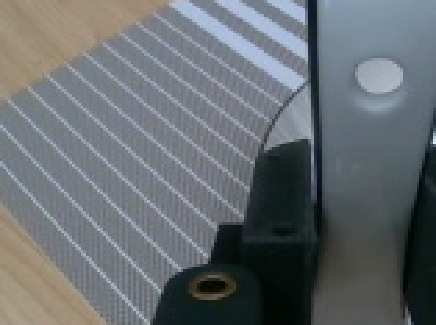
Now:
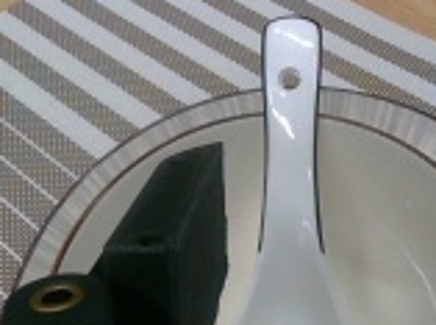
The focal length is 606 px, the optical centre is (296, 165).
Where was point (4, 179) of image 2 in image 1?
[221, 97]
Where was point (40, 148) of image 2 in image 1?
[246, 79]
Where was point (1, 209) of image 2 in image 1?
[221, 118]
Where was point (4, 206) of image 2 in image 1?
[223, 116]
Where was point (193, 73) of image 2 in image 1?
hidden
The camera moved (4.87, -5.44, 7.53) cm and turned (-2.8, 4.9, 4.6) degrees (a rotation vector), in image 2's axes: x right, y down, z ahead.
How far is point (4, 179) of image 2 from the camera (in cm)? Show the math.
Match in image 1: (221, 97)
Lens distortion: small
With the camera's turn undone = (221, 97) rotated by (2.8, -4.9, -4.6) degrees = (160, 74)
Shift in x = 160 - 4 = 156 px
Pixels from centre = 160 - 296 = -136 px
Depth = (focal length * move right - pixels from centre * move ahead) / shift = (606 * 4.87 - (-136) * 7.53) / 156 = (2951.22 - (-1024.08)) / 156 = 3975.3 / 156 = 25.5 cm
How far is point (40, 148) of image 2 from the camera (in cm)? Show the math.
Match in image 1: (246, 79)
Lens distortion: small
With the camera's turn undone = (246, 79) rotated by (2.8, -4.9, -4.6) degrees = (185, 54)
Shift in x = 185 - 40 = 145 px
Pixels from centre = 185 - 296 = -111 px
Depth = (focal length * move right - pixels from centre * move ahead) / shift = (606 * 4.87 - (-111) * 7.53) / 145 = (2951.22 - (-835.83)) / 145 = 3787.05 / 145 = 26.1 cm
